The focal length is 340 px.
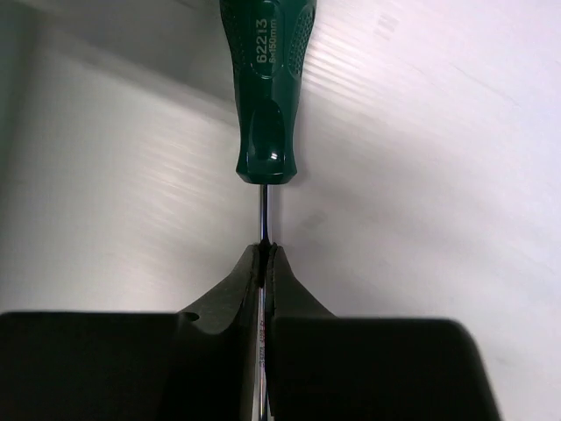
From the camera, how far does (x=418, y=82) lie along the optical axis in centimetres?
12.9

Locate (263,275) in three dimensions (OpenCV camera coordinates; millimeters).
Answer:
(-6, 21, 119)

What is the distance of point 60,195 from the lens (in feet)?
0.465

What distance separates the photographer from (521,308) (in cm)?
15.8

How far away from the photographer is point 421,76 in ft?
0.421

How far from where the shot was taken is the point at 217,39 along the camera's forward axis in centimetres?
12.5

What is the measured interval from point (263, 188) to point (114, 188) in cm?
6.2

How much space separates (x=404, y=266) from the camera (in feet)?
0.496

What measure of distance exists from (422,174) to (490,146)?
0.028 m

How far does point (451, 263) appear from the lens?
0.151 metres

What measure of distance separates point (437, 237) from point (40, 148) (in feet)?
0.552

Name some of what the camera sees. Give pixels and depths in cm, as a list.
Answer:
- held driver [267, 89]: 10.7 cm

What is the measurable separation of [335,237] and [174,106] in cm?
8.4

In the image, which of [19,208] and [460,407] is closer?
[460,407]

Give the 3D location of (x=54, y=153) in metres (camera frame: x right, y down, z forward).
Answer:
(-0.091, -0.025, 0.137)

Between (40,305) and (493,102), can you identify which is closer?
(493,102)

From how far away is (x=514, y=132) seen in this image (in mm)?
134

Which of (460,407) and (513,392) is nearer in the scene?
(460,407)
